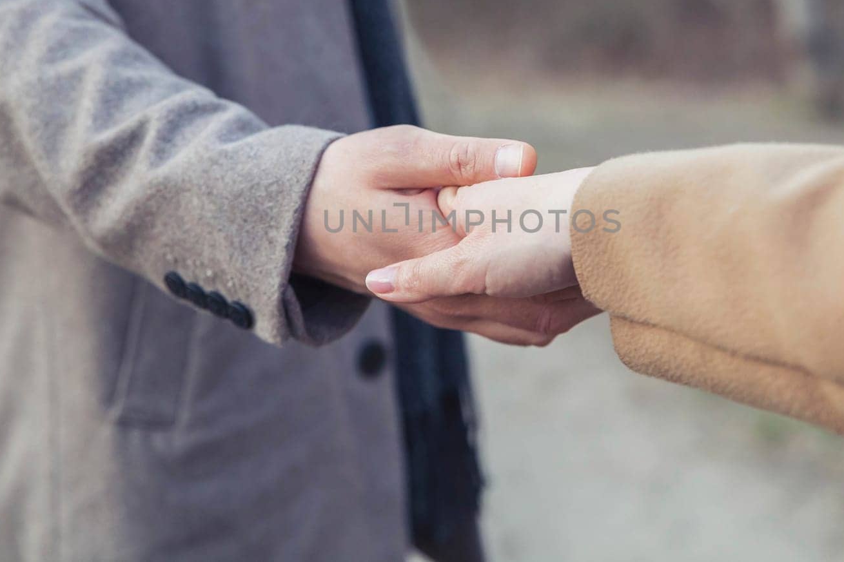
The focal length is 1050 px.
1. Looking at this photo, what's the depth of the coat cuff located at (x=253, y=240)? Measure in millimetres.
466 mm
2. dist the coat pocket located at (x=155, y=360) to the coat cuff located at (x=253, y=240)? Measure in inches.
6.1 in
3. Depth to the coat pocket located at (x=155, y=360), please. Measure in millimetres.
580 mm
